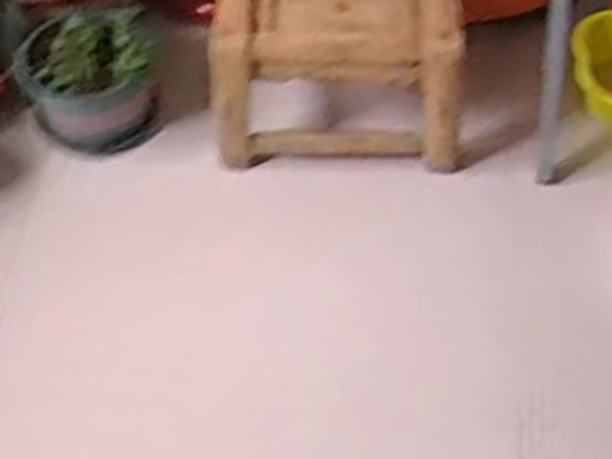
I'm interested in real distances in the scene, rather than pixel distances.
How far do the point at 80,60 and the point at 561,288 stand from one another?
823 mm

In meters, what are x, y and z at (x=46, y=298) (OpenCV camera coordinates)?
(-0.440, 0.116, 1.795)

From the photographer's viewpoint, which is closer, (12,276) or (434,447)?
(434,447)

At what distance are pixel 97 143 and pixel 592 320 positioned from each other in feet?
2.729

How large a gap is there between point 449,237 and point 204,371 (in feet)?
1.387

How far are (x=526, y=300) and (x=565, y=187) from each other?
7.13 inches

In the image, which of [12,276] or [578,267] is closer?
[578,267]

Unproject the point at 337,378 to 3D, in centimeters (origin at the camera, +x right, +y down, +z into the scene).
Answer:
(4.7, 21.9, 153.9)

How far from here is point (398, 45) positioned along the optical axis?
1.495 m

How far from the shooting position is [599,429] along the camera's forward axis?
5.073ft

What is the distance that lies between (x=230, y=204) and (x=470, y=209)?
388 mm

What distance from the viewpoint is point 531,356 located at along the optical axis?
1.570 m

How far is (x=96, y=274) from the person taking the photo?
5.848 feet

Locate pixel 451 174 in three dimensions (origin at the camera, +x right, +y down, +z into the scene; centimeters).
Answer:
(22.5, -8.6, 159.3)

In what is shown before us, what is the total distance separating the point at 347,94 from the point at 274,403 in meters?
0.513

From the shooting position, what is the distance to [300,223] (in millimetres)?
1671

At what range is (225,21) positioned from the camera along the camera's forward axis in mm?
1531

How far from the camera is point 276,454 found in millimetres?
1489

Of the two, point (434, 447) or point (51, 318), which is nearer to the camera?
point (434, 447)

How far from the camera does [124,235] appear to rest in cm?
174.8

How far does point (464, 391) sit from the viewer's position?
1.565m
